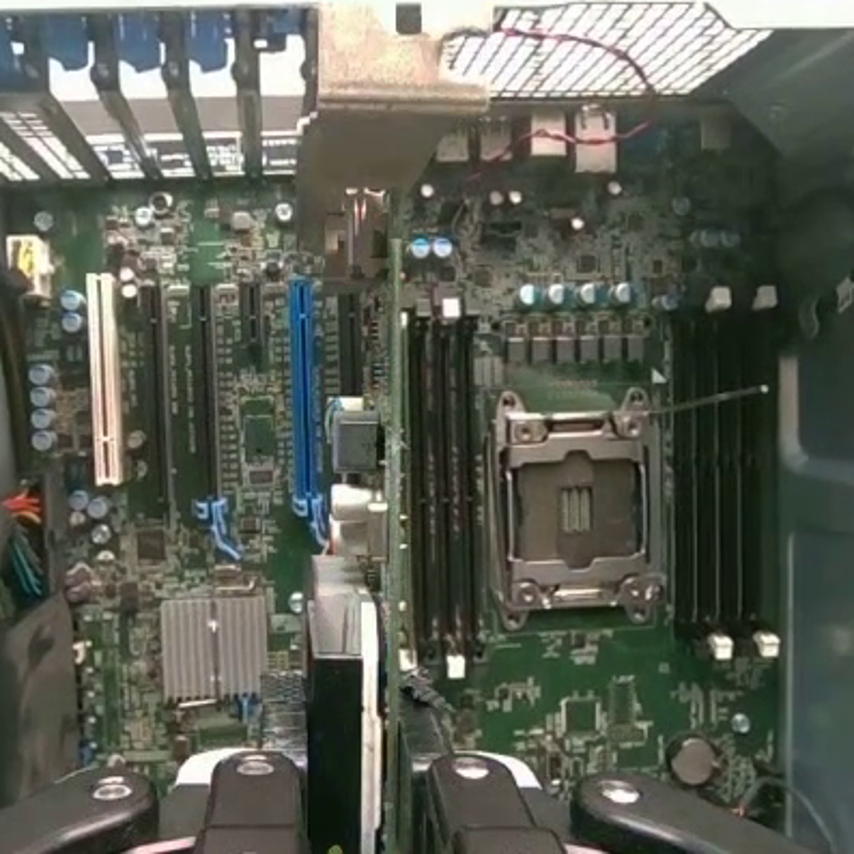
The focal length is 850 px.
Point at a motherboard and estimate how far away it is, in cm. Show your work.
Pixel: (517, 364)
Edges: (62, 481), (770, 458)
Span in the image = √((770 − 62)² + (481 − 458)²) = 708 px
True span ≈ 30.4 cm
Depth = focal length × true span ÷ span in the image = 850 × 30.4 ÷ 708 = 36.5 cm
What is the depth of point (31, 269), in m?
0.327
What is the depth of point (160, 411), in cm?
35.4
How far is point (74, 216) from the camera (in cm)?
35.1
